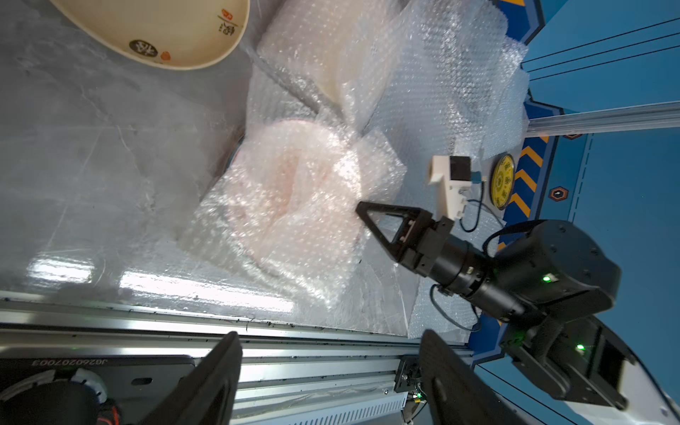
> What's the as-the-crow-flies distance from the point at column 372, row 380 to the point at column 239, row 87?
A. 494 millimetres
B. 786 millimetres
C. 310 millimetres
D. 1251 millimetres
A.
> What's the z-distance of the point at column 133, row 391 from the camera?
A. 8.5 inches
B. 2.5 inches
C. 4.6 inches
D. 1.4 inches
A.
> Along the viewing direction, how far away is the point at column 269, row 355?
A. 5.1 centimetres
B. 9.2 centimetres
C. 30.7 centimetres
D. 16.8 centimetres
C.
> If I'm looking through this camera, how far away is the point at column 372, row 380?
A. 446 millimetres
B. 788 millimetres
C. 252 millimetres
A.
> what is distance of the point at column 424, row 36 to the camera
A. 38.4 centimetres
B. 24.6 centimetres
A.
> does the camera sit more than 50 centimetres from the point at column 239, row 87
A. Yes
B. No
B.
